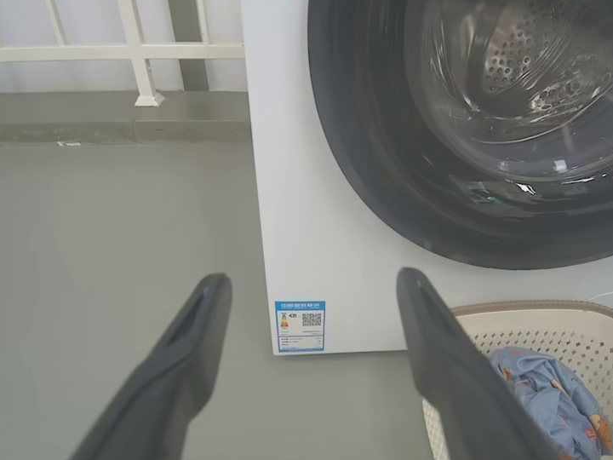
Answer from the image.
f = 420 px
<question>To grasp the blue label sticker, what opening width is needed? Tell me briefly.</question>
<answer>The blue label sticker is approximately 6.1 centimeters in width.</answer>
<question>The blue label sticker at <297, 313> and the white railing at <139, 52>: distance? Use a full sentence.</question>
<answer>Measured in 3D, the distance from the blue label sticker at <297, 313> to the white railing at <139, 52> is 83.5 centimeters.</answer>
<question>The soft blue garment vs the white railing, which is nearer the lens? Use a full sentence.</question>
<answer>Of the white railing and the soft blue garment, the one nearer the lens is the soft blue garment.</answer>
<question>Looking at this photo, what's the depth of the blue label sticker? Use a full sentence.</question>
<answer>In camera coordinates, the blue label sticker has a depth of 52.5 centimeters.</answer>
